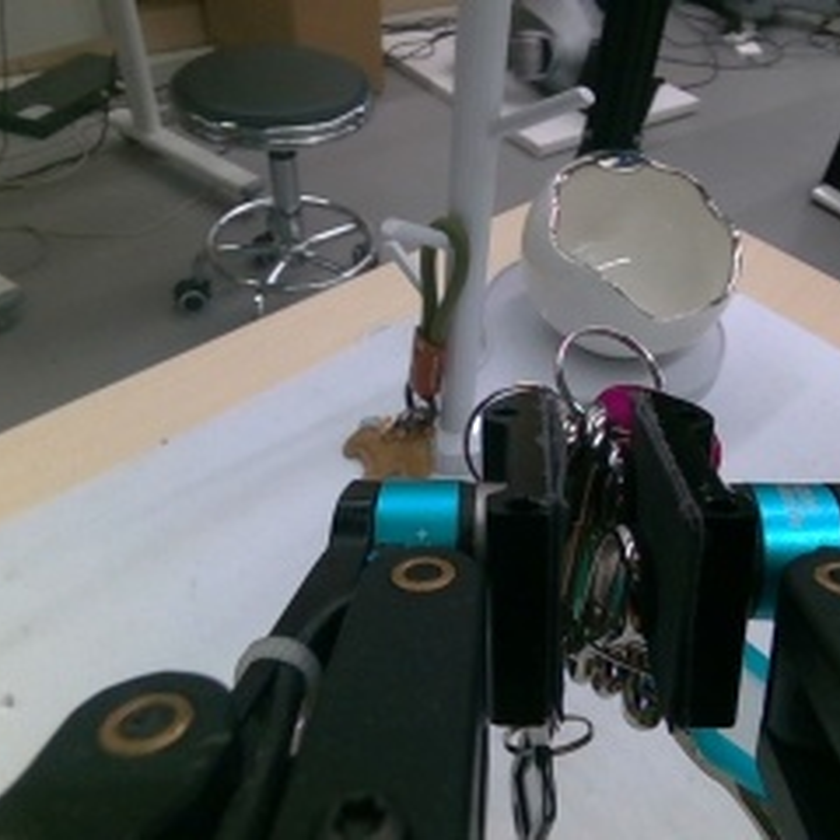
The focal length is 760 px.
the egg-shaped white bowl physical width:
13.4 cm
depth at the egg-shaped white bowl:
50.0 cm
